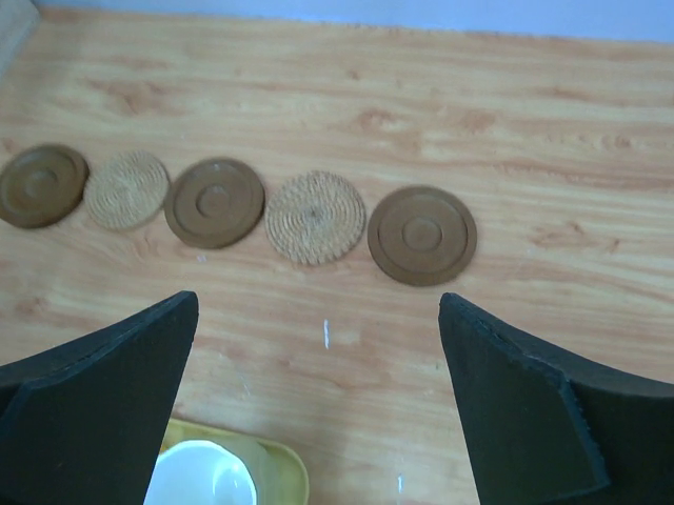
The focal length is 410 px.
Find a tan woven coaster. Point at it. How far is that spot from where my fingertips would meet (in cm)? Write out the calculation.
Where the fingertips would meet: at (316, 303), depth ≈ 14.9 cm
Tan woven coaster: at (126, 190), depth ≈ 46.4 cm
Ahead = object depth − fingertip depth = 46.4 − 14.9 = 31.5 cm
Right of the fingertips ≈ -23.0 cm
Down from the fingertips ≈ -8.7 cm
Total distance = √(ahead² + right² + down²) = √(31.5² + (-23.0)² + (-8.7)²) = 40.0 cm
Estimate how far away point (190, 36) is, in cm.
55.3
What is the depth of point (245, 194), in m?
0.447
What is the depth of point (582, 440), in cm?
6.5
